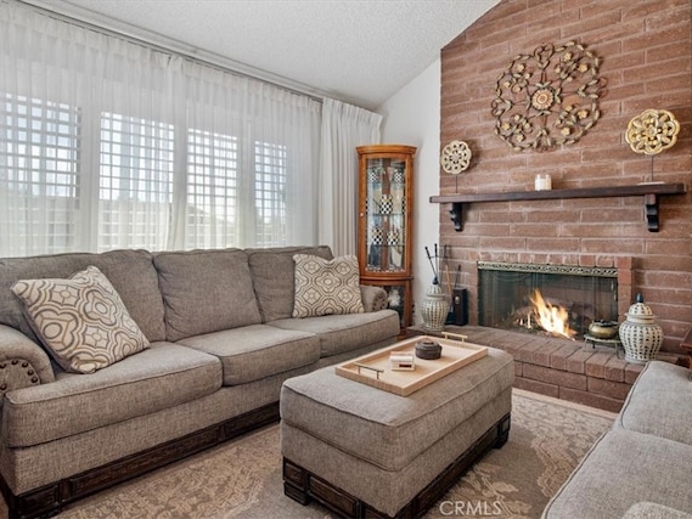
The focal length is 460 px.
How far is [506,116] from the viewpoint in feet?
12.2

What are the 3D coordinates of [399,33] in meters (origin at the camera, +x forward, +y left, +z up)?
(3.67, -0.43, 1.83)

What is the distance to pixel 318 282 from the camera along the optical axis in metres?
3.36

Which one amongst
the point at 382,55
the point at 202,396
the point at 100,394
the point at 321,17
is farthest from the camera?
the point at 382,55

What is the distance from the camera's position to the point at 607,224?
3231 mm

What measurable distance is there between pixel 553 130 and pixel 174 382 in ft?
10.3

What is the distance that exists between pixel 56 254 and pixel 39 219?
29cm

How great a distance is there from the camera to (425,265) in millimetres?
4351

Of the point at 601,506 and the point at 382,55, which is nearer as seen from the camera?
the point at 601,506

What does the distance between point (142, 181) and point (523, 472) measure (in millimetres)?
2817

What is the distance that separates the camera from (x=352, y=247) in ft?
14.9

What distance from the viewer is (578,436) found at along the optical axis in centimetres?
240

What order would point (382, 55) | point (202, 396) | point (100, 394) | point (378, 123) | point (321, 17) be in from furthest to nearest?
1. point (378, 123)
2. point (382, 55)
3. point (321, 17)
4. point (202, 396)
5. point (100, 394)

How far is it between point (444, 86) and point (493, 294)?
194 cm

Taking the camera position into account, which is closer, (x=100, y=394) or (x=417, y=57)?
(x=100, y=394)

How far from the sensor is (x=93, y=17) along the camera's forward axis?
2.79 m

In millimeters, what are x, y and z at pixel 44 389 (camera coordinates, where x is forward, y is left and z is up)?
(1750, 1134, -489)

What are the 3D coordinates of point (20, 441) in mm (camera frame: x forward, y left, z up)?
(1658, 1159, -649)

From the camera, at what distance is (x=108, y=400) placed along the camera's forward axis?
1.86 m

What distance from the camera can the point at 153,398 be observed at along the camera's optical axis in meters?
1.98

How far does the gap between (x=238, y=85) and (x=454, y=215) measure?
2074 mm

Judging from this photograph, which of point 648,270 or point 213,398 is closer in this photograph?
point 213,398

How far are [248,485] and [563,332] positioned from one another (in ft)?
8.65
